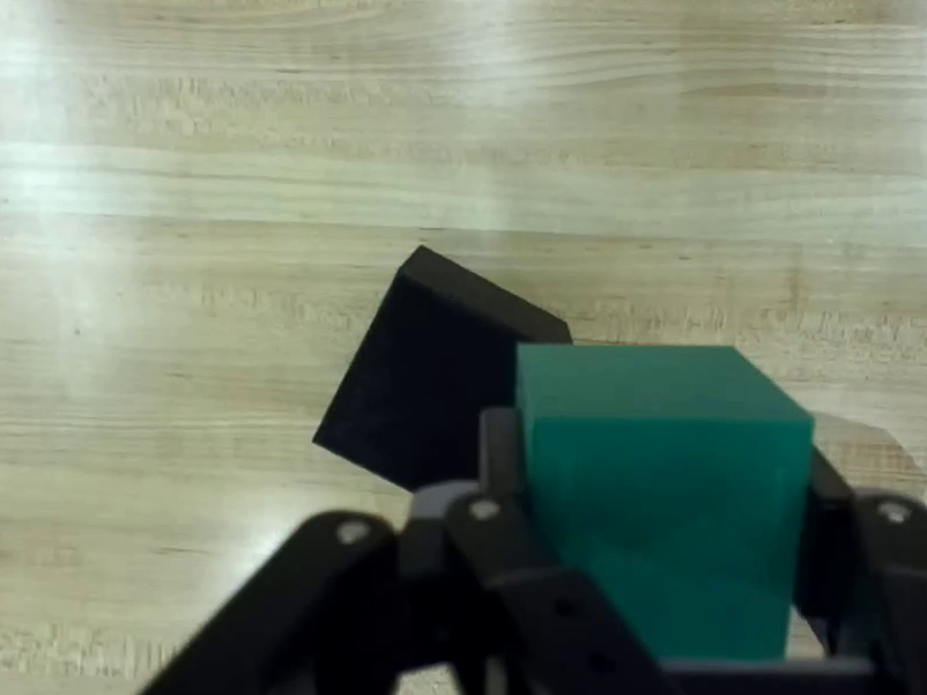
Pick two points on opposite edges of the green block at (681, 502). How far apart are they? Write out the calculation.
Real size ≈ 4.5 cm
Endpoints: (529, 500), (803, 504)
Size in pixels = √((803 - 529)² + (504 - 500)²) = 274 px
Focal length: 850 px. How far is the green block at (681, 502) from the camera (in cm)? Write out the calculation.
Depth = focal length · real size / size in pixels = 850 · 4.5 / 274 = 14.0 cm
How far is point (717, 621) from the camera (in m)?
0.14
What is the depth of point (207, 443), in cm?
35.9
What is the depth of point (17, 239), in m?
0.34
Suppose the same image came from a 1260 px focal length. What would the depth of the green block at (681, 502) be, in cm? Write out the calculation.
Depth = focal length · real size / size in pixels = 1260 · 4.5 / 274 = 20.7 cm
